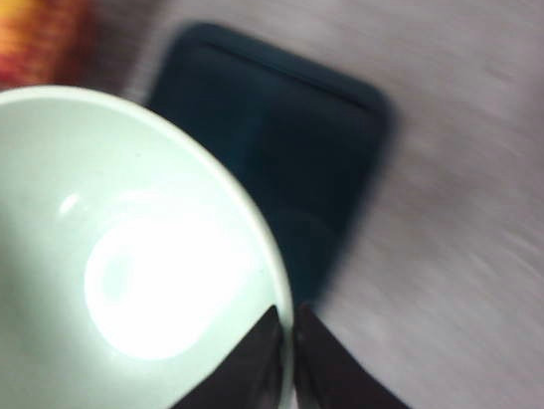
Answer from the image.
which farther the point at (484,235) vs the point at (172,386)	The point at (484,235)
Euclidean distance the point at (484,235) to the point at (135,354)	199 mm
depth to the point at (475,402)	248 mm
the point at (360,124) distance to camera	275 mm
